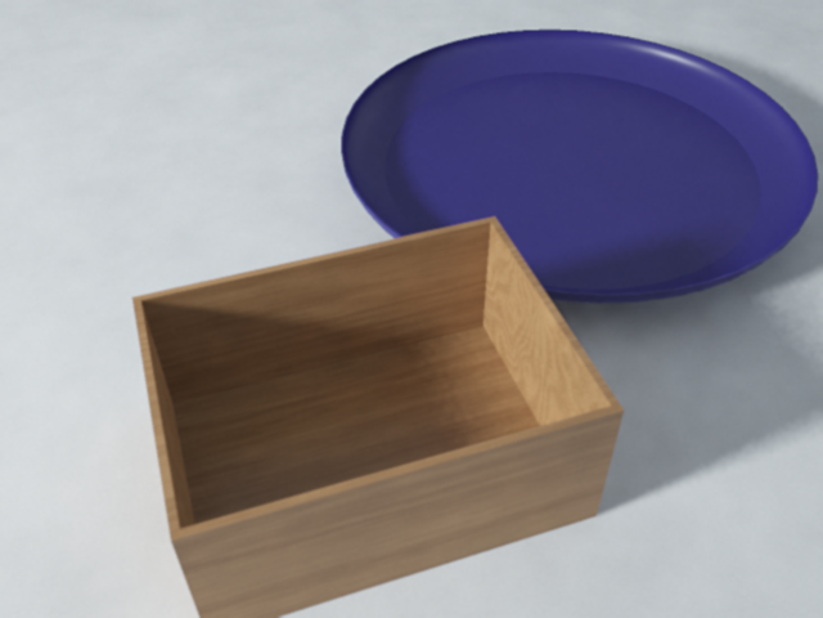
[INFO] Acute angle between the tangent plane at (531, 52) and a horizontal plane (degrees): 33 deg
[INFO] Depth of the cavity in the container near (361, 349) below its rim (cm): 6 centimeters
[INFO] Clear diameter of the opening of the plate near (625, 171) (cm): 23 centimeters
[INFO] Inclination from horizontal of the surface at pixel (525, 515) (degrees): 90 deg
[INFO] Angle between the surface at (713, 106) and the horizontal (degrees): 22 deg
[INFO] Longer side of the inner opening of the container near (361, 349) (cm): 13 centimeters
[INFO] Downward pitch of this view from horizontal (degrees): 44 deg
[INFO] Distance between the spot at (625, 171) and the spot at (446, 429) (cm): 19 centimeters
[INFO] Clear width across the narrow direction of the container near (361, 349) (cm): 9 centimeters
